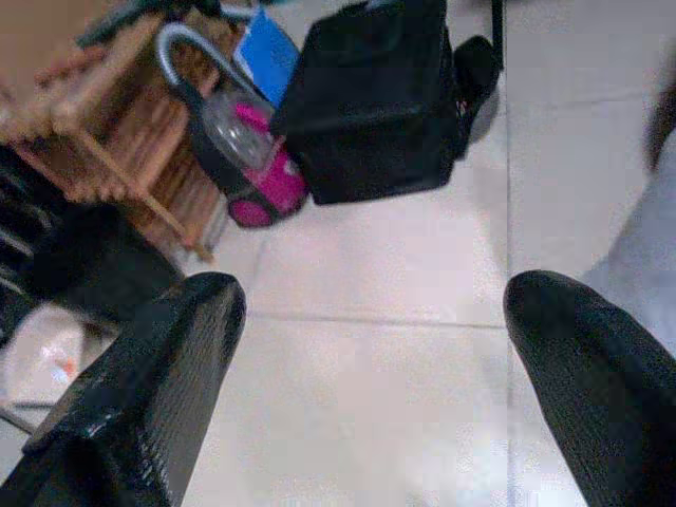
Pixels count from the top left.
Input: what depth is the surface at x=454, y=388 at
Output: 28.5 in
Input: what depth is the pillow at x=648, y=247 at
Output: 19.9 in
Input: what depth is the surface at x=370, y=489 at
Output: 26.8 in
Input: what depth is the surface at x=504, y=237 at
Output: 33.6 in
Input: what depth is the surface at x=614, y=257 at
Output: 23.1 in
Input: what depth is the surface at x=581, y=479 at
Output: 3.0 in
